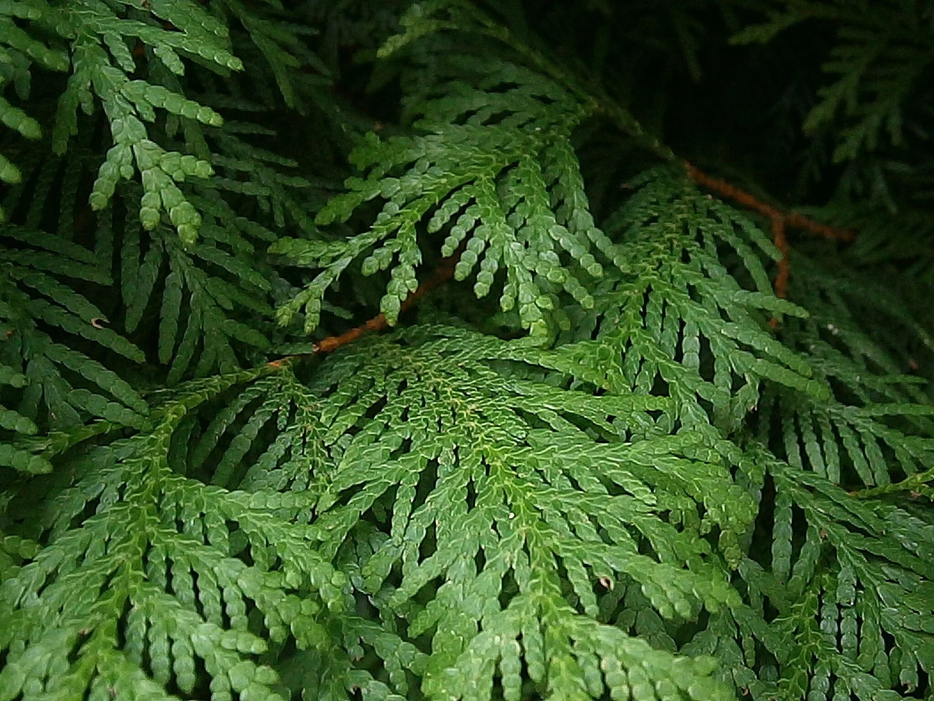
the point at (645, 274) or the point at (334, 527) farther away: the point at (645, 274)
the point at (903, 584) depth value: 21.6cm
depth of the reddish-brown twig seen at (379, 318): 23.8cm
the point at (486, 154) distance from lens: 23.0cm
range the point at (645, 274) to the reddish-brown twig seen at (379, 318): 4.6cm
